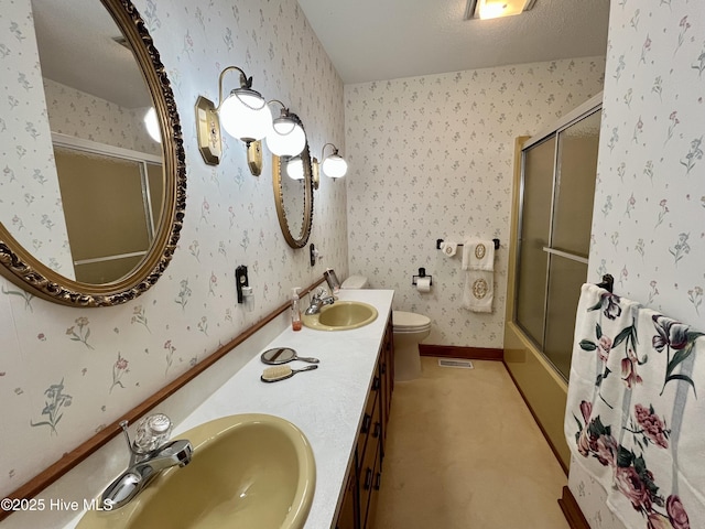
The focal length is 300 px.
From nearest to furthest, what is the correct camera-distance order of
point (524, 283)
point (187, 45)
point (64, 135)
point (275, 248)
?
point (64, 135) < point (187, 45) < point (275, 248) < point (524, 283)

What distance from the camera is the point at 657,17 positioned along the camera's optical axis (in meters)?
0.81

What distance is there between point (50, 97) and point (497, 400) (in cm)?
264

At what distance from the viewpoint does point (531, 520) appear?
4.35 feet

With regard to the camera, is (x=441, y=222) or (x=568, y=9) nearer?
(x=568, y=9)

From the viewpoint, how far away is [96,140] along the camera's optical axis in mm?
641

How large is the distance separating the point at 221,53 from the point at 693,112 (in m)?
1.39

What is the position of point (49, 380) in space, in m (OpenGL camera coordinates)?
(-0.57, -0.22, -0.55)

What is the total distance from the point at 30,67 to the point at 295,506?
93cm

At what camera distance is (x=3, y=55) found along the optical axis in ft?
1.61

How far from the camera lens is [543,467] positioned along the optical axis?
160cm

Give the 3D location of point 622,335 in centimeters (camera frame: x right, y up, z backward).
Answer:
(79, -21, -87)

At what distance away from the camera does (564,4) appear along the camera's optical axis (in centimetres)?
168

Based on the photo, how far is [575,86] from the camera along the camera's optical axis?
2299mm

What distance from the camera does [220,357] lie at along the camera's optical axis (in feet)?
3.25

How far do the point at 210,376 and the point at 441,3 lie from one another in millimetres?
2185

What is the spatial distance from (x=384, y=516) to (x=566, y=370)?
123 centimetres

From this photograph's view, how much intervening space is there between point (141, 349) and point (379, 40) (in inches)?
88.5

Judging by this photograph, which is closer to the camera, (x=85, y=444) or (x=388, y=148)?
(x=85, y=444)

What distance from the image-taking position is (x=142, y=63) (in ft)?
2.39

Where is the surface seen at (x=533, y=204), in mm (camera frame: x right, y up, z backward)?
(1336, 443, -2176)

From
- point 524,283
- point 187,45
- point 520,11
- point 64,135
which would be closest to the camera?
point 64,135

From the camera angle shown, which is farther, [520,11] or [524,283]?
[524,283]
